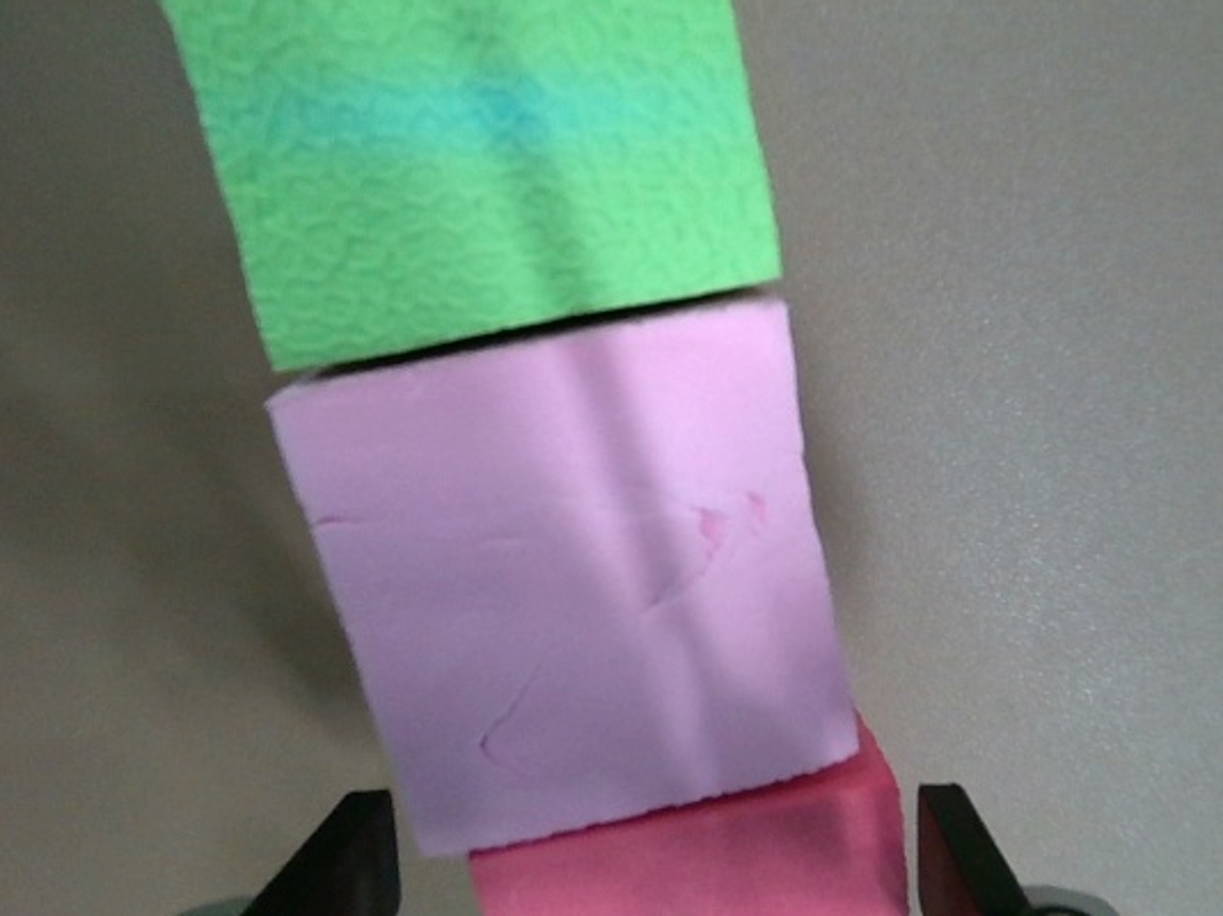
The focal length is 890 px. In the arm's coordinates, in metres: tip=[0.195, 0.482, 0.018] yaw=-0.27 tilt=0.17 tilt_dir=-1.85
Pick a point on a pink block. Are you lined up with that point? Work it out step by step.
Pink block: at (562, 523)
Going straight down, the gripper lands at: (659, 797)
Offset right in the image ≈ -0.008 m
Offset up in the image ≈ 0.068 m
Image right, in the arm's axes = (cos(yaw), sin(yaw)) = (cos(-0.27), sin(-0.27)) = (0.964, -0.267)
Image up, in the arm's axes = (-sin(yaw), cos(yaw)) = (0.267, 0.964)
Move = offset right × image right + offset up × image up = -0.008 × (0.964, -0.267) + 0.068 × (0.267, 0.964) = (0.010, 0.068) m
Goal = tip + move = (0.195, 0.482) + (0.010, 0.068) = (0.205, 0.550) m
Distance to move = √(0.010² + 0.068²) = 0.069 m
Lined up (within 0.02 m)? 0.069 ≥ 0.02, so no
